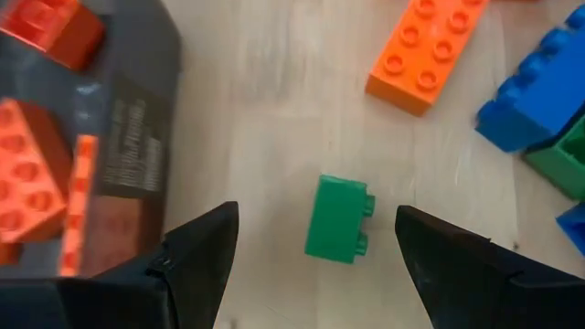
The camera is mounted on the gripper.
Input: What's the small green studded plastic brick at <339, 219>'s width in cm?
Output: Maybe 1.9 cm.
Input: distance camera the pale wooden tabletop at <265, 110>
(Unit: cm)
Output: About 15.8 cm from the camera.
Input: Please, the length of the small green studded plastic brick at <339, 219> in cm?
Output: My estimate is 3.2 cm.
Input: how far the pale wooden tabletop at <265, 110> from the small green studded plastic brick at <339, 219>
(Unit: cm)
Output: Looks like 7.4 cm.
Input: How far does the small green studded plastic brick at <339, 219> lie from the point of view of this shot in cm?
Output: About 11.6 cm from the camera.
